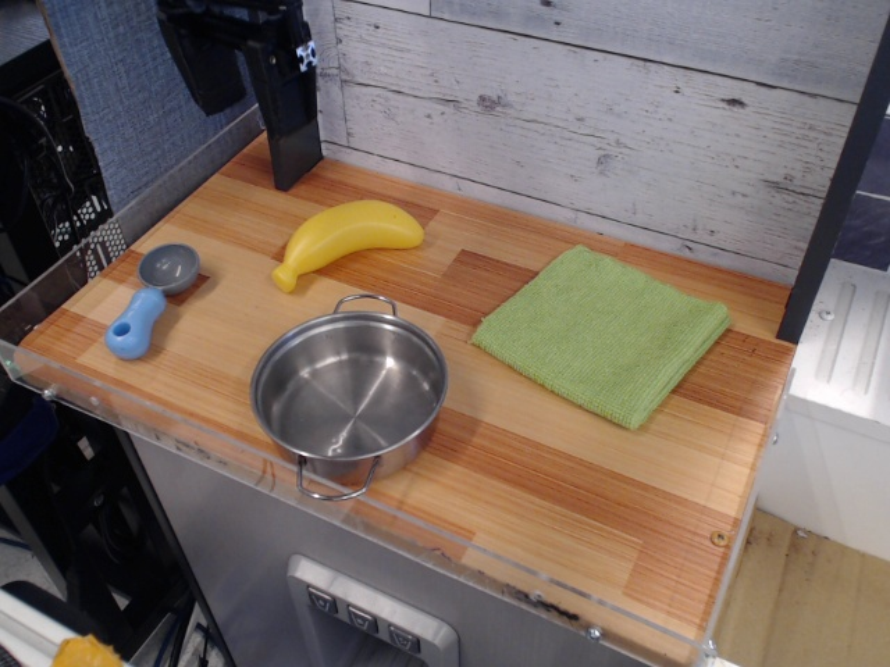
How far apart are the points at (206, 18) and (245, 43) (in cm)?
3.0
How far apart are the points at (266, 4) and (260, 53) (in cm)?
2.0
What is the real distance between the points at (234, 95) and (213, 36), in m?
0.043
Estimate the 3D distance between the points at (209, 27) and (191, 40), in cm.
1.8
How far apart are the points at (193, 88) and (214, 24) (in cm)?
4.1
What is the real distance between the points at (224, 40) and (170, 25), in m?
0.028
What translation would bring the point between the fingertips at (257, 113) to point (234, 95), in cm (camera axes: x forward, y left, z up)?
1.6, 1.6, 1.3
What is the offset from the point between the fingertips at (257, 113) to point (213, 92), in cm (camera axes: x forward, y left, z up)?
0.6, 2.3, 1.2
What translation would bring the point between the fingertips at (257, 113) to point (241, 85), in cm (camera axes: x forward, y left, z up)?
1.7, 1.2, 1.9
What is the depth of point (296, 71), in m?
0.359
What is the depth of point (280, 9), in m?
0.339
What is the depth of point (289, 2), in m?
0.342
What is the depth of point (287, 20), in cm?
34.6
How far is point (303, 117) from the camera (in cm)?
39.4
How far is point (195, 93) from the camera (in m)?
0.413
